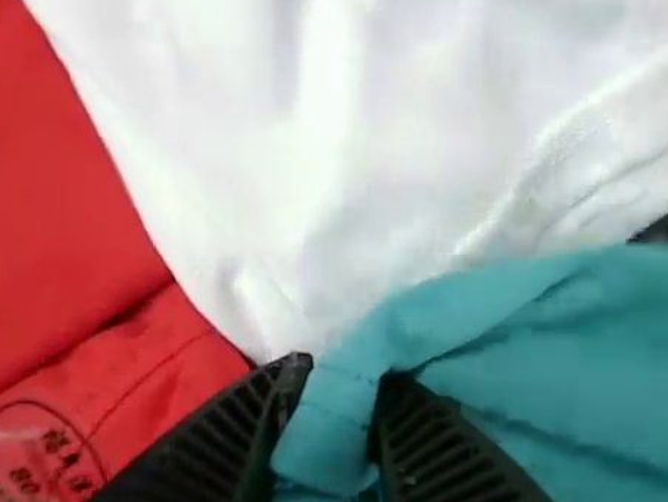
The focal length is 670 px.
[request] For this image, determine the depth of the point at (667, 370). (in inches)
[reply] 5.1 inches
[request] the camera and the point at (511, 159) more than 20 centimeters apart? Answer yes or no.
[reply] No
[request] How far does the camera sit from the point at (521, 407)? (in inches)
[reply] 5.1 inches
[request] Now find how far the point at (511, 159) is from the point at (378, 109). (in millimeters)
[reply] 29 millimeters
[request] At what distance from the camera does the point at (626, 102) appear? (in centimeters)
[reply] 13.6 centimeters
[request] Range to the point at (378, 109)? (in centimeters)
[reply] 13.1 centimeters
